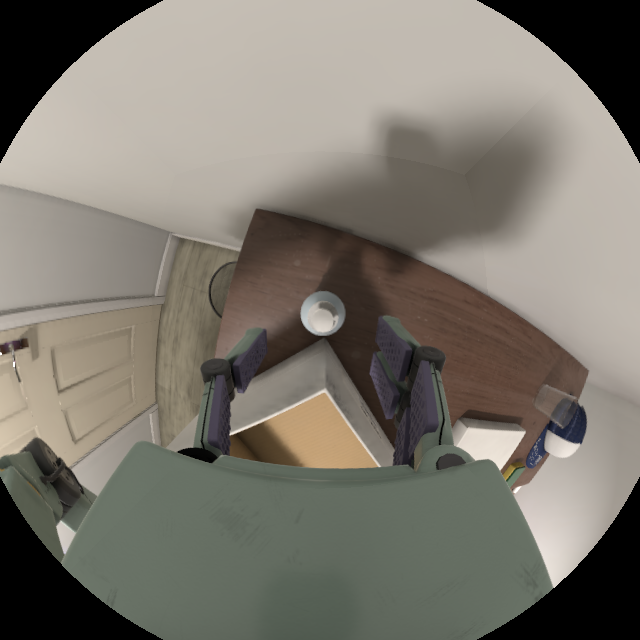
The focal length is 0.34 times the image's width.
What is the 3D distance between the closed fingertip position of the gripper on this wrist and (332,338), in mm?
160

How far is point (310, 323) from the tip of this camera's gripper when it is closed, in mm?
42

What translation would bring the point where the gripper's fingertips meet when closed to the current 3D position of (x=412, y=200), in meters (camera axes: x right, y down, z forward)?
(0.070, -0.111, 0.006)

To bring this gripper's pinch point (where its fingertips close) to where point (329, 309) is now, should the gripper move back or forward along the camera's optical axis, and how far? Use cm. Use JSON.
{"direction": "forward", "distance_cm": 3.5}

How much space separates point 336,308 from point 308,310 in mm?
24

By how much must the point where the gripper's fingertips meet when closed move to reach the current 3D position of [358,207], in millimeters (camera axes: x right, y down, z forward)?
(37, -129, 56)

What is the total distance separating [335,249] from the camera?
0.272 m

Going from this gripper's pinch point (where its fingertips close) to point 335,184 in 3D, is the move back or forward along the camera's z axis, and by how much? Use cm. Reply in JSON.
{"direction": "forward", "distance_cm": 2.3}

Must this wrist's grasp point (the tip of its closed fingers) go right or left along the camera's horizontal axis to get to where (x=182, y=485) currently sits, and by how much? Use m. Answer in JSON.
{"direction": "left", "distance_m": 0.025}

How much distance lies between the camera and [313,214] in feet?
0.804

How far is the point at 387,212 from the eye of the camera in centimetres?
17.3

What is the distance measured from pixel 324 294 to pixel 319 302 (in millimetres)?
24

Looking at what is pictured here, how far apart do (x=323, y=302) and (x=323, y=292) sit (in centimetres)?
2.7

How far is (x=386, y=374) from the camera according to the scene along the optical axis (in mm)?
117

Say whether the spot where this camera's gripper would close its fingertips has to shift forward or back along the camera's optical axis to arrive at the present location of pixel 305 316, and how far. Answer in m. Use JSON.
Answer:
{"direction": "forward", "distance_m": 0.057}

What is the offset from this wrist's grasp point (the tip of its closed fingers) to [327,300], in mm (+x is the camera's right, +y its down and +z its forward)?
(6, -37, 52)

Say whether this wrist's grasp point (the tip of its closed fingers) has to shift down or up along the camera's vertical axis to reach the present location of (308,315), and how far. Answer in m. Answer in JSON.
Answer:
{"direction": "up", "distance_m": 0.024}

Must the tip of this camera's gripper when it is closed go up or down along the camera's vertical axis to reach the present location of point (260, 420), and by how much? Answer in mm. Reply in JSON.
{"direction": "down", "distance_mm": 51}

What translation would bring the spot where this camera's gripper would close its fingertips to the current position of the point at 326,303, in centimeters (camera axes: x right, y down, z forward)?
(0.5, -3.4, 3.5)

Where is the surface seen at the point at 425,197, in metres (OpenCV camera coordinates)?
(0.075, -0.087, 0.122)
